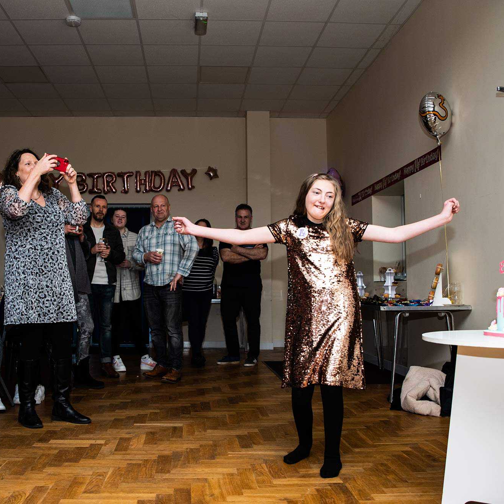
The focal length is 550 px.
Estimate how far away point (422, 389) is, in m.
3.55
